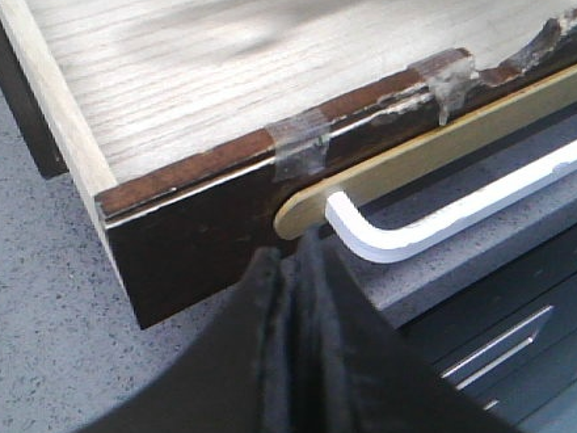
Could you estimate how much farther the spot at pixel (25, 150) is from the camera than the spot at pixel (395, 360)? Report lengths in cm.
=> 35.1
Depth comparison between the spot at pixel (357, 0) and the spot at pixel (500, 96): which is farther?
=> spot at pixel (357, 0)
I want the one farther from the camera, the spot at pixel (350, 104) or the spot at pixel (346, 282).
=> spot at pixel (350, 104)
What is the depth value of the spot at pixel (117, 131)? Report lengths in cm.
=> 28.5
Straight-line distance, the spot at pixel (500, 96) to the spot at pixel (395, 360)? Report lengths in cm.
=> 18.8
